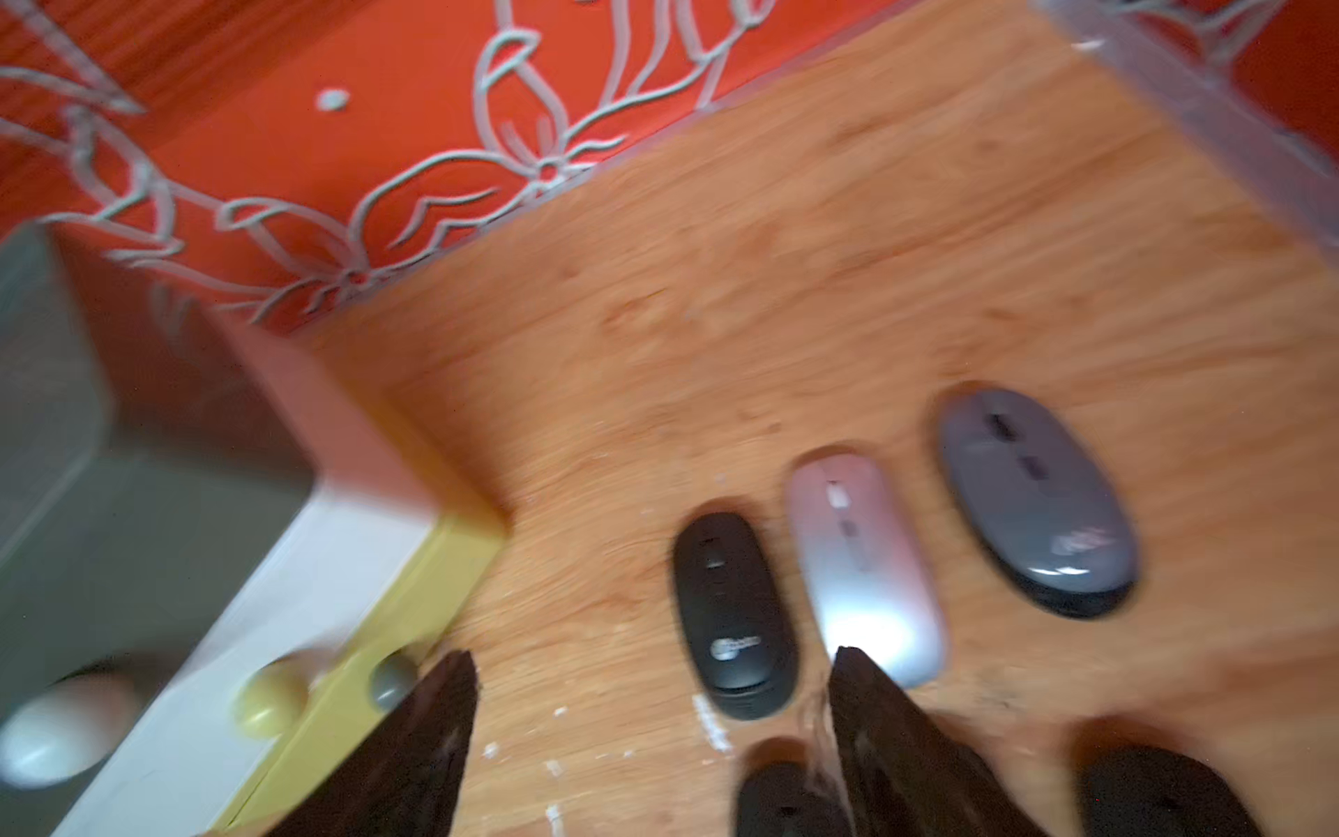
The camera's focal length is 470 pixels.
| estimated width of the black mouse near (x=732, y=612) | 56 millimetres |
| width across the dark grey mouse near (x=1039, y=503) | 62 millimetres |
